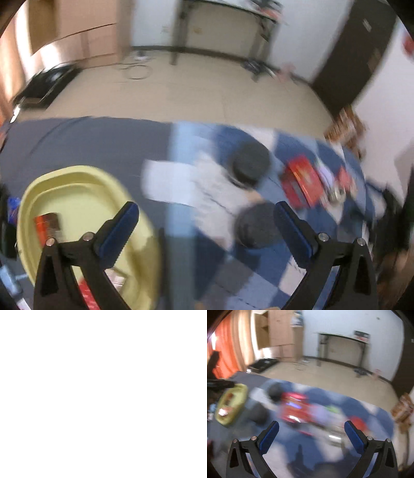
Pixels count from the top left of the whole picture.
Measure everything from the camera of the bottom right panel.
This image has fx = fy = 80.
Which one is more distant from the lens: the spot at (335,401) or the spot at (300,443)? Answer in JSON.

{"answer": "spot at (335,401)"}

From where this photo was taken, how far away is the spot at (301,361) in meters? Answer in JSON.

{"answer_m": 1.76}

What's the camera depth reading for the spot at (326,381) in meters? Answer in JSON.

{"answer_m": 1.27}

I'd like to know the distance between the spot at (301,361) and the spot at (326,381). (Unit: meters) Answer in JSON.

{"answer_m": 0.92}

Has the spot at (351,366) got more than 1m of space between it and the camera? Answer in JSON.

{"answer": true}

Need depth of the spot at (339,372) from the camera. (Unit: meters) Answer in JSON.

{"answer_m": 1.48}

